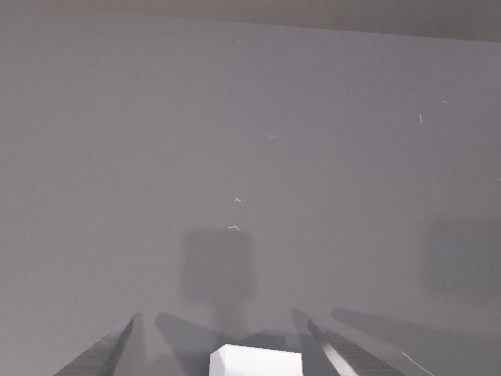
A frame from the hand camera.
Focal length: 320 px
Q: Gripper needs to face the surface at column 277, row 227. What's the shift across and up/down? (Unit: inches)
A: Right 1.5 inches, up 1.3 inches
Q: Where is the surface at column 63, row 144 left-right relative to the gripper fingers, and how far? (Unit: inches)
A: Left 3.5 inches
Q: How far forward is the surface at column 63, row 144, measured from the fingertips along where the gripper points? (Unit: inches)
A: Roughly 2.6 inches
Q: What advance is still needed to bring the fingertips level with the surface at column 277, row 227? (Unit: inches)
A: Roughly 2.4 inches
